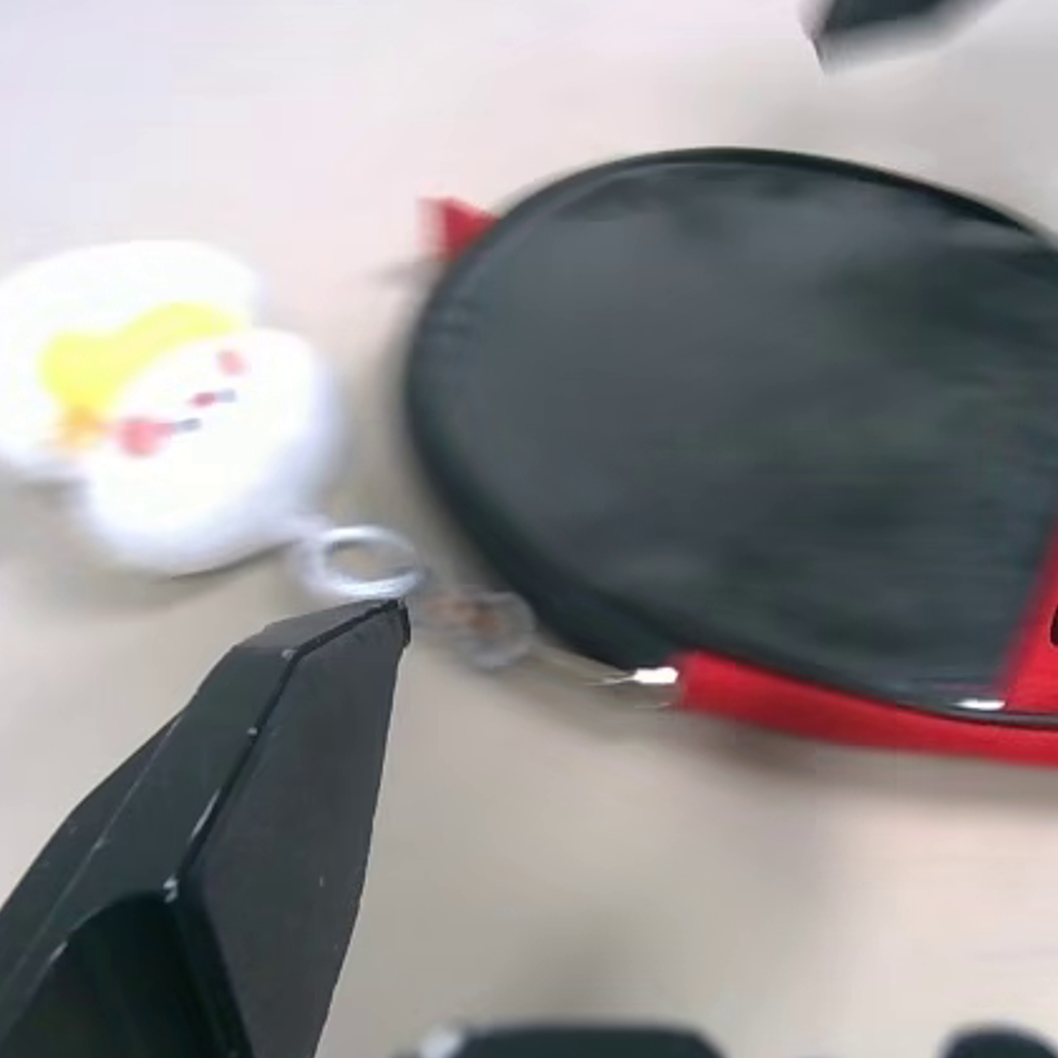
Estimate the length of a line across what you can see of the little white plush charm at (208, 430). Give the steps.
True size ≈ 5.5 cm
Edges: (109, 555), (287, 333)
Size in the image = sqrt((287 - 109)^2 + (555 - 333)^2) = 285 px
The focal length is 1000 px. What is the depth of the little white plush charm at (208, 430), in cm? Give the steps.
Depth = focal length * true size / size in the image = 1000 * 5.5 / 285 = 19.3 cm
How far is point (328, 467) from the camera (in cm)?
20.2
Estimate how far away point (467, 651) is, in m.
0.187
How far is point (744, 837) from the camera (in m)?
0.167
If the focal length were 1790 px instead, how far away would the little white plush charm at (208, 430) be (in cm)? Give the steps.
Depth = focal length * true size / size in the image = 1790 * 5.5 / 285 = 34.5 cm
